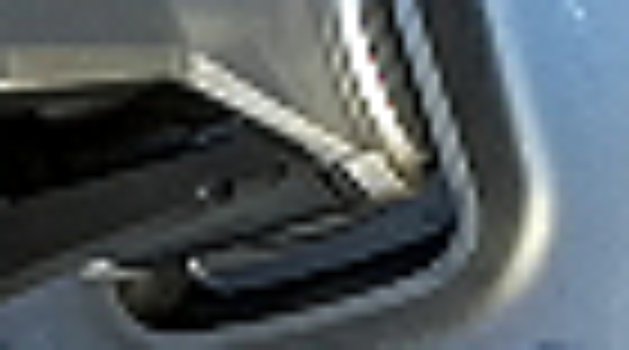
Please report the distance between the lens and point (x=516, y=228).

0.356m.

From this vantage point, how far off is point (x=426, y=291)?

0.363m.

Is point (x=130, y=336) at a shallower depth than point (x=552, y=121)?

No.

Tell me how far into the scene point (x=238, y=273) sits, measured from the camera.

0.434m.

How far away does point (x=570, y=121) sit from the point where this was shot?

0.349m.

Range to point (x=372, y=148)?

0.327m.

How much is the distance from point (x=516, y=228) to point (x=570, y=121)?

0.054m.

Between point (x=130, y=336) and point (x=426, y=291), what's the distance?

0.175m.

